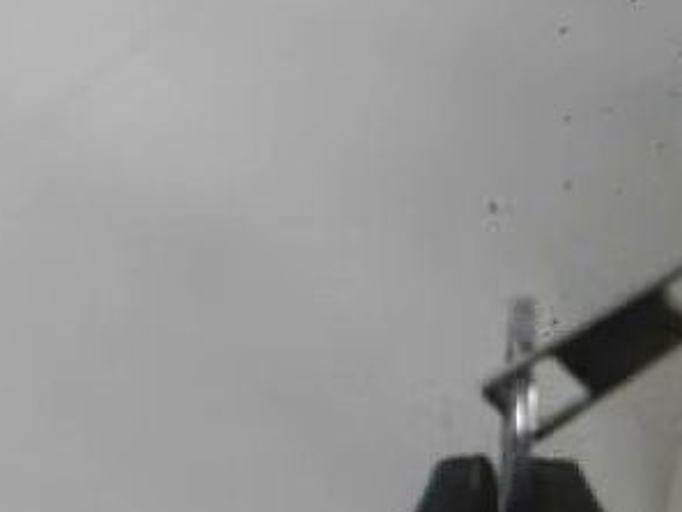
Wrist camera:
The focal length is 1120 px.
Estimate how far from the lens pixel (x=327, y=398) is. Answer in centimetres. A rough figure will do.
19 centimetres or so.
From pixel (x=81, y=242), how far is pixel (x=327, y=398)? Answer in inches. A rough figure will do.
Looks like 2 inches.
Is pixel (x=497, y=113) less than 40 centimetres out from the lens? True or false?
True.
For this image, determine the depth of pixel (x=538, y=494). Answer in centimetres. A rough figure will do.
11 centimetres from the camera.
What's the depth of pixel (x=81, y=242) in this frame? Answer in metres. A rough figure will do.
Roughly 0.21 metres from the viewpoint.
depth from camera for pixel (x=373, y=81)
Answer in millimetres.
It's 217 millimetres away.
